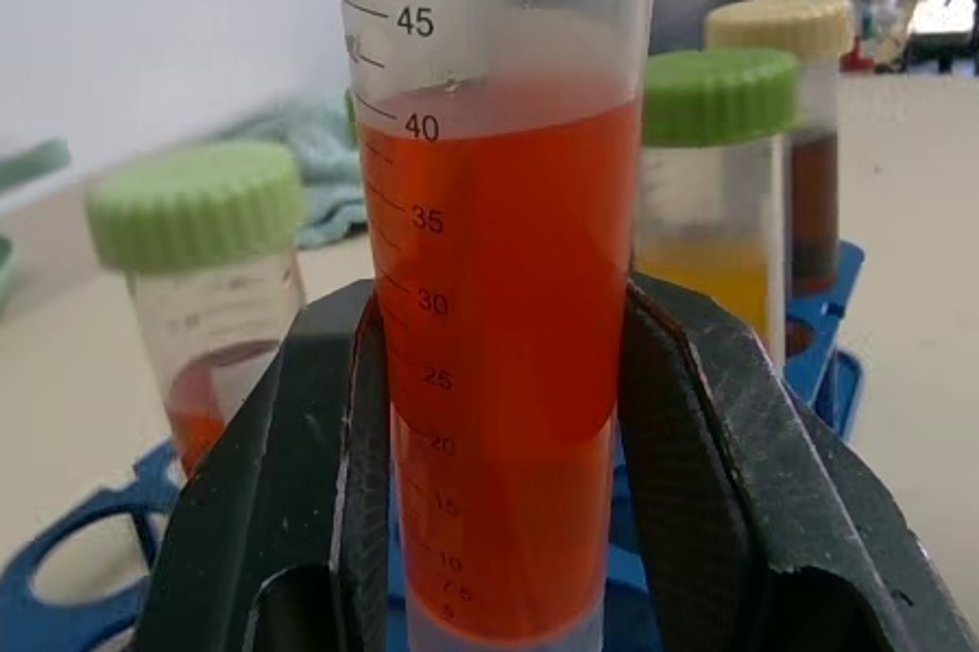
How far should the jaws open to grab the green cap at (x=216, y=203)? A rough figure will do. About 0.03 m.
